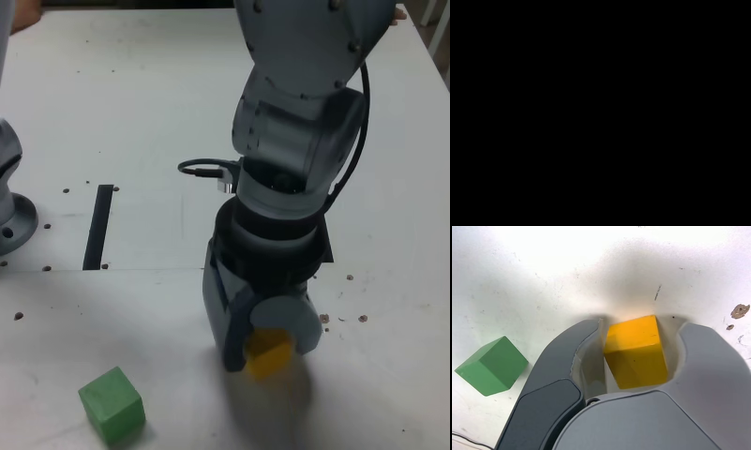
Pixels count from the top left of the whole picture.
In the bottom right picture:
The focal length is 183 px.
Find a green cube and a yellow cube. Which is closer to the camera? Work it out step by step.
Green cube: pixel (492, 365), depth ≈ 16.7 cm
Yellow cube: pixel (636, 352), depth ≈ 12.0 cm
Compare the depths: 12.0 < 16.7
Closer to the camera: yellow cube
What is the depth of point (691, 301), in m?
0.14
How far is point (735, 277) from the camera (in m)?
0.13
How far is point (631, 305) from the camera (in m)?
0.15
